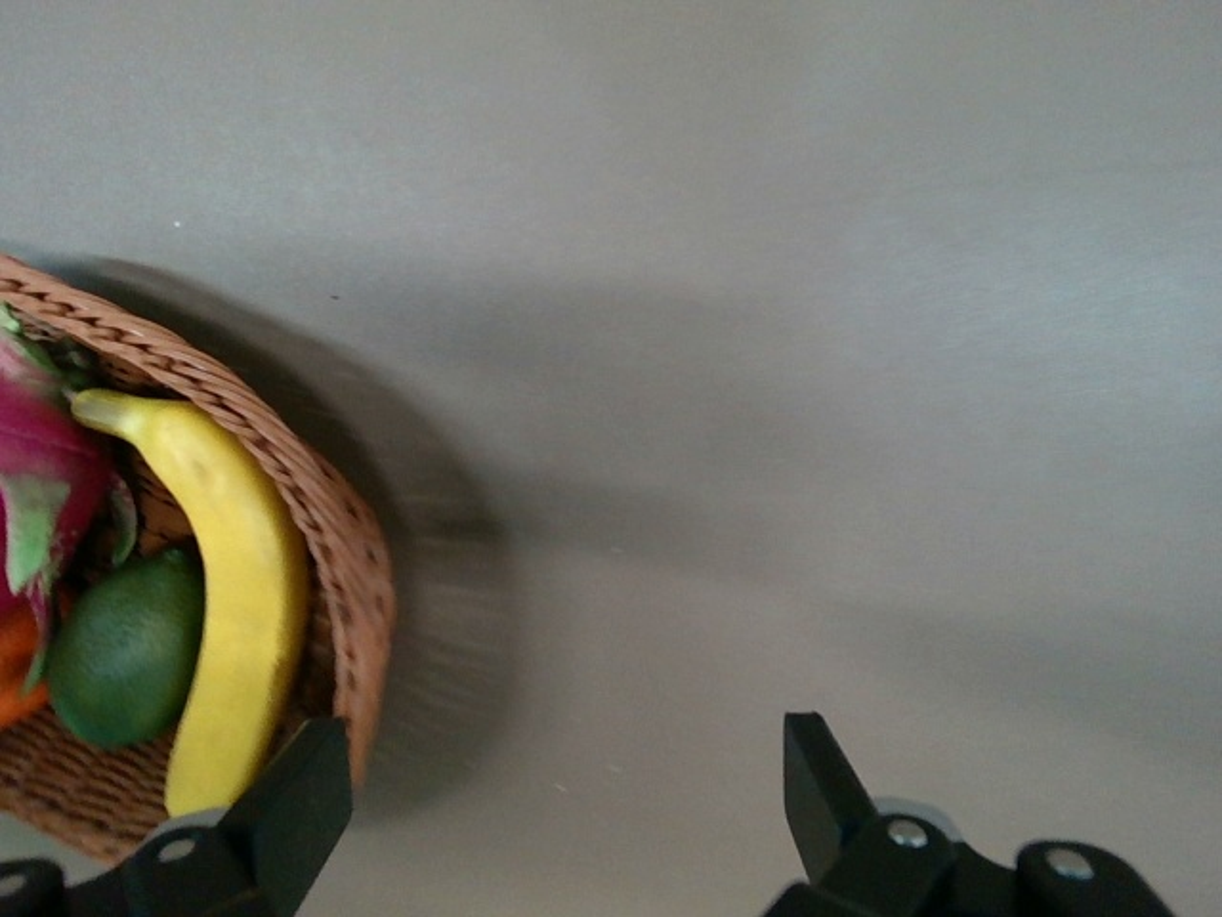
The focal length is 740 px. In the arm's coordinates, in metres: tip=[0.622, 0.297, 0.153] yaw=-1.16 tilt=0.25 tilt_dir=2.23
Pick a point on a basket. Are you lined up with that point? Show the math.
Basket: pixel (90, 797)
Spot straight below the gripper: (672, 542)
Offset right in the picture: about -0.266 m
Offset up in the picture: about -0.124 m
Picture right, in the arm's axes = (cos(yaw), sin(yaw)) = (cos(-1.16), sin(-1.16)) = (0.399, -0.917)
Picture up, in the arm's axes = (-sin(yaw), cos(yaw)) = (0.917, 0.399)
Move = offset right * picture right + offset up * picture up = -0.266 * (0.399, -0.917) + (-0.124) * (0.917, 0.399) = (-0.220, 0.194) m
Target = tip + move = (0.622, 0.297) + (-0.220, 0.194) = (0.402, 0.491) m
Distance to move = sqrt((-0.220)^2 + 0.194^2) = 0.293 m
Lined up (within 0.02 m)? 0.293 >= 0.02, so no
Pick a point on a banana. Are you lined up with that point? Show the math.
Banana: pixel (256, 574)
Spot straight below the gripper: (672, 542)
Offset right in the picture: about -0.156 m
Offset up in the picture: about -0.006 m
Picture right, in the arm's axes = (cos(yaw), sin(yaw)) = (cos(-1.16), sin(-1.16)) = (0.399, -0.917)
Picture up, in the arm's axes = (-sin(yaw), cos(yaw)) = (0.917, 0.399)
Move = offset right * picture right + offset up * picture up = -0.156 * (0.399, -0.917) + (-0.006) * (0.917, 0.399) = (-0.068, 0.141) m
Target = tip + move = (0.622, 0.297) + (-0.068, 0.141) = (0.554, 0.438) m
Distance to move = sqrt((-0.068)^2 + 0.141^2) = 0.157 m
Lined up (within 0.02 m)? 0.157 >= 0.02, so no
